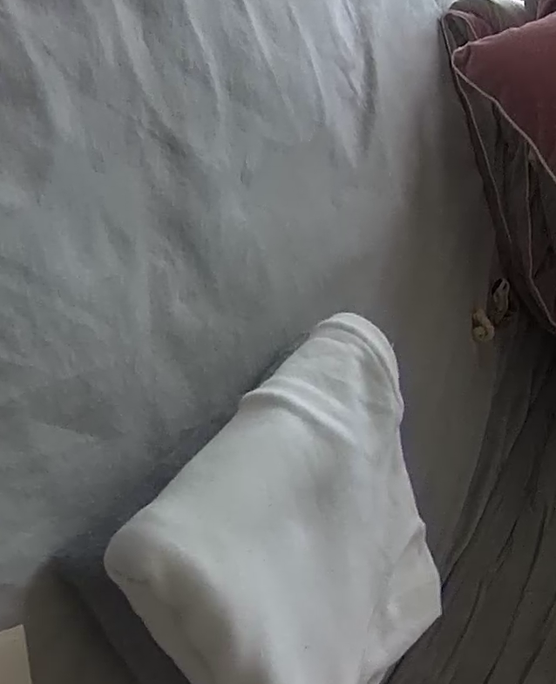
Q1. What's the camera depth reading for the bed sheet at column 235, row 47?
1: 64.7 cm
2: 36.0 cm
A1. 2

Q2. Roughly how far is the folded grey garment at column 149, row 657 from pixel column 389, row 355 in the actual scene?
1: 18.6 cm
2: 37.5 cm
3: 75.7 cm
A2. 1

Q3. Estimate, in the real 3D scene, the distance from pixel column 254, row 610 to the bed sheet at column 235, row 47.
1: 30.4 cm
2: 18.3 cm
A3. 1

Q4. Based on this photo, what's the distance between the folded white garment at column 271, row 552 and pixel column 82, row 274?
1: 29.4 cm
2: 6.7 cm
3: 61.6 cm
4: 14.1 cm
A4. 4

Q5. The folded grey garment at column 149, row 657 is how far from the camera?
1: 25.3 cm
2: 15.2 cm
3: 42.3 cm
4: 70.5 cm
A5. 1

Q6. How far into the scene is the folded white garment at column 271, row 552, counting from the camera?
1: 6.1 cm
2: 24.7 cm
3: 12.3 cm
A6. 2

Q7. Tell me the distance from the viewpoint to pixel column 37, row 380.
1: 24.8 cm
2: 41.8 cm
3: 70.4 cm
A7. 1

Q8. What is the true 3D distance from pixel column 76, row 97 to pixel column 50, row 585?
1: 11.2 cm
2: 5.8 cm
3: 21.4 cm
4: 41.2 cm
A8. 3

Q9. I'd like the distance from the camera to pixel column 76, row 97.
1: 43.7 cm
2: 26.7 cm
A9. 2

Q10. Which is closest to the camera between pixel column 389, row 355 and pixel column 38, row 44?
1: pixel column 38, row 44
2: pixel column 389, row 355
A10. 1

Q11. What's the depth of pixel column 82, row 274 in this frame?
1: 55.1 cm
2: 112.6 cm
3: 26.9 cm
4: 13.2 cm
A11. 3

